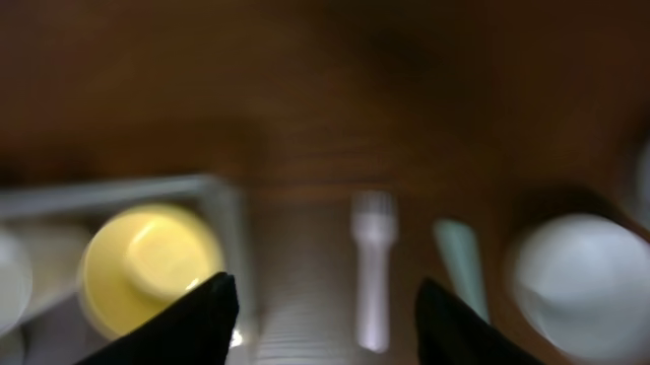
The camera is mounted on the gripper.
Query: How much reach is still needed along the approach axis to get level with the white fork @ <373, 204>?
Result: Around 22.2 cm to go.
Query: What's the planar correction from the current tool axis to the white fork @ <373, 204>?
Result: It's 5.0 cm to the right and 8.9 cm down in the gripper's frame.
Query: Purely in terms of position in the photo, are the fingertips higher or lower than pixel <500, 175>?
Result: The fingertips are lower in the photo.
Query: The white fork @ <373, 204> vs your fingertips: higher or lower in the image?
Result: In the image, the white fork @ <373, 204> appears higher than the fingertips.
